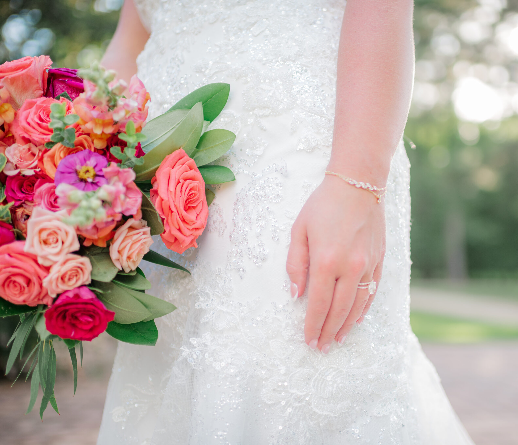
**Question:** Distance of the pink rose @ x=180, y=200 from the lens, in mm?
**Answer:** 597mm.

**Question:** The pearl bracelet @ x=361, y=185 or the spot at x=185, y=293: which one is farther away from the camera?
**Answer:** The spot at x=185, y=293.

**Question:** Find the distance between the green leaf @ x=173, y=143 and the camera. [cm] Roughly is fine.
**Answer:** 62cm.

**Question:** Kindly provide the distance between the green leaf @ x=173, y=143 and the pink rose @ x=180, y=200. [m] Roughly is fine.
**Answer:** 0.06m.

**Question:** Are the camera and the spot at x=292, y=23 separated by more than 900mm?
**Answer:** No.

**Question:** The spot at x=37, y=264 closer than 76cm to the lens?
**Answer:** Yes.

